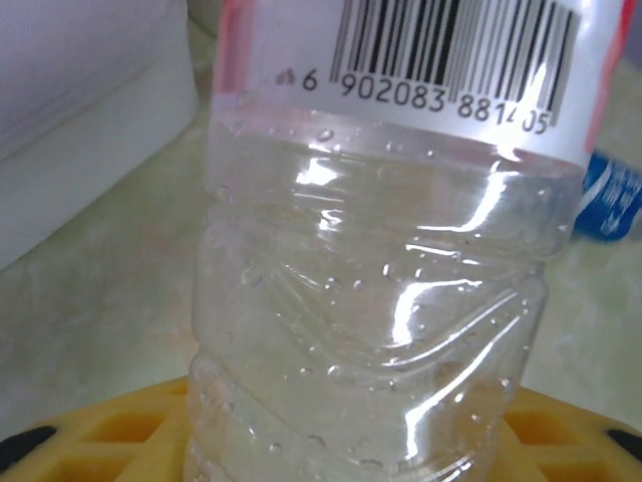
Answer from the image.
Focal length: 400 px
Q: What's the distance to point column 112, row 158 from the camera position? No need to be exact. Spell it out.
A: twenty-five centimetres
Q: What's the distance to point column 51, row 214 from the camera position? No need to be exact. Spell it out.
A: twenty-four centimetres
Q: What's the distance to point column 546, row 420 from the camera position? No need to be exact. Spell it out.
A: seven centimetres
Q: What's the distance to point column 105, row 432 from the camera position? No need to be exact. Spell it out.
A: seven centimetres
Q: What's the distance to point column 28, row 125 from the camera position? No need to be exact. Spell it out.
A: nineteen centimetres
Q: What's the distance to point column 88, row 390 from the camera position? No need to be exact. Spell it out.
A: twenty-three centimetres
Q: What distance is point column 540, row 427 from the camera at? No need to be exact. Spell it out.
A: seven centimetres
